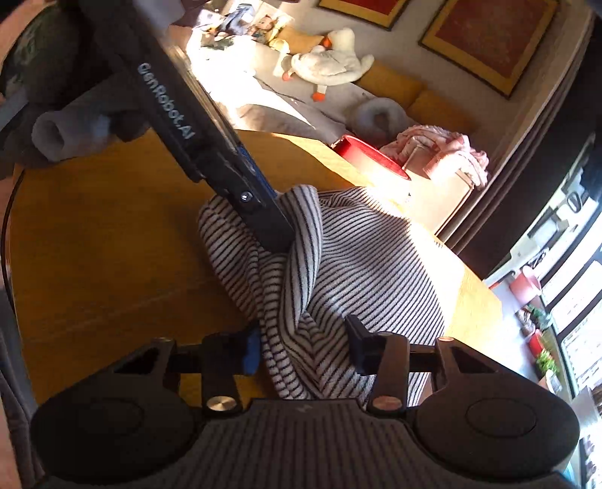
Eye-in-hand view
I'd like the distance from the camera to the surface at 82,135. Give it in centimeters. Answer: Around 11.3cm.
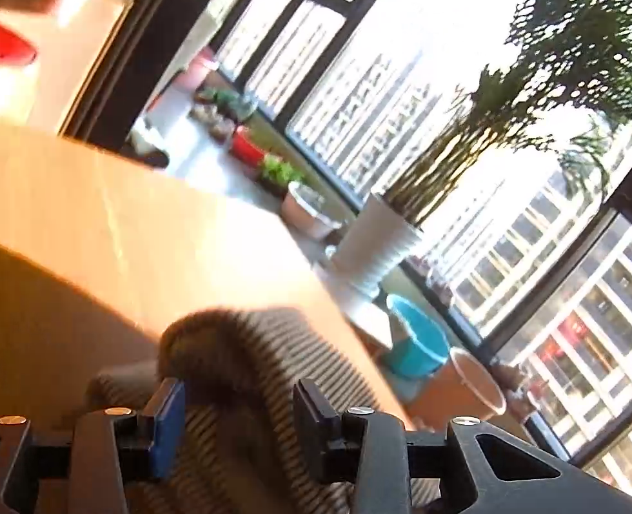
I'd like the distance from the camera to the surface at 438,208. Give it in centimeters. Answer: Around 207.5cm.
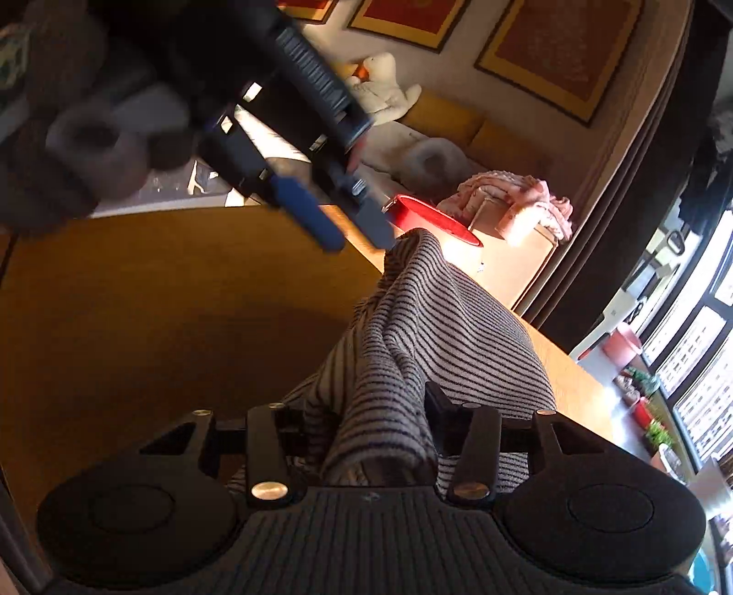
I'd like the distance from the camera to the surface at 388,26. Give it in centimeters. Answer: Around 154.7cm.
